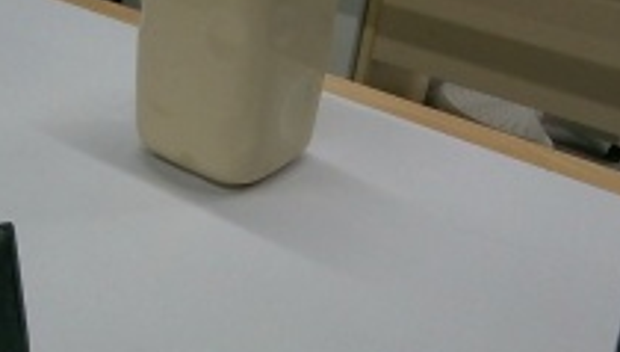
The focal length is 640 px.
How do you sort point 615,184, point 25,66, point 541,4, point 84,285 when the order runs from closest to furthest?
point 84,285 → point 25,66 → point 615,184 → point 541,4

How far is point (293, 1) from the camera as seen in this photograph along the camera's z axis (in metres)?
0.291

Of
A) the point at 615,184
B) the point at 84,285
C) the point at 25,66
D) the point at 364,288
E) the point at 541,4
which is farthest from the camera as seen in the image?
the point at 541,4

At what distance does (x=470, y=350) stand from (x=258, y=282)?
0.290 feet

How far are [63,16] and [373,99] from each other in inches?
10.70

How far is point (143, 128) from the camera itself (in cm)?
33.6

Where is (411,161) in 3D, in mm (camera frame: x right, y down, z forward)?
(61, -9, 397)

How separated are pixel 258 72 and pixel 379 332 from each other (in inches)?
5.01

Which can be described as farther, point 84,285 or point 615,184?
point 615,184

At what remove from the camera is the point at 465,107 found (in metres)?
1.932

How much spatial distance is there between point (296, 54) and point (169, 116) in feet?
0.234

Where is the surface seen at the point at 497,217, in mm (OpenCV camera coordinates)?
(100, 22, 351)

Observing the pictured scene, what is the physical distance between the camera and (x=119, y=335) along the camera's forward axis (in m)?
0.225

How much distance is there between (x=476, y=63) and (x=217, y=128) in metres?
1.260

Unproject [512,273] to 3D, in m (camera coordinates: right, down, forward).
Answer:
(0.094, 0.046, 0.305)

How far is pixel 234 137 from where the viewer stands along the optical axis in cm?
30.9

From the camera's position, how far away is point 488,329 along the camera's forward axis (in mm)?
263

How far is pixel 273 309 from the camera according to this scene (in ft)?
0.829

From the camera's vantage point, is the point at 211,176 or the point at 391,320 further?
the point at 211,176

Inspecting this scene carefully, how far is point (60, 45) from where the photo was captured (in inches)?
18.81

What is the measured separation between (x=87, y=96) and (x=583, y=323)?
31.1cm

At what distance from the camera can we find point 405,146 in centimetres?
41.3

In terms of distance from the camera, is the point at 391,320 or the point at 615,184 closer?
the point at 391,320
